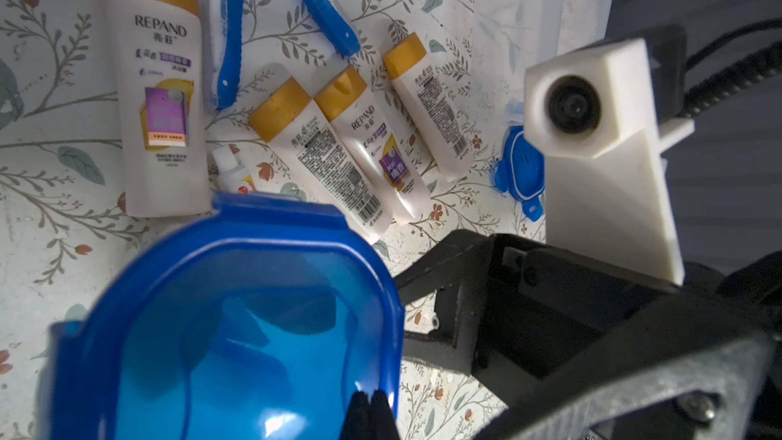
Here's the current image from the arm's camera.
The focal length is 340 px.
Operator: Length of the cream bottle at (414, 78) in centimetres?
Robot: It's about 11.7 cm long.
Operator: Is the cream bottle at (414, 78)'s width bigger than 2 cm? Write 1 for yes and 0 for no.
Robot: 1
Operator: Please tell me the depth of the cream bottle at (414, 78) as seen from the camera. Use centimetres.
Robot: Somewhere near 26.9 cm.
Operator: How far does the camera sit from the blue lid at (518, 183) in centimetres?
Robot: It's about 38.9 cm away.
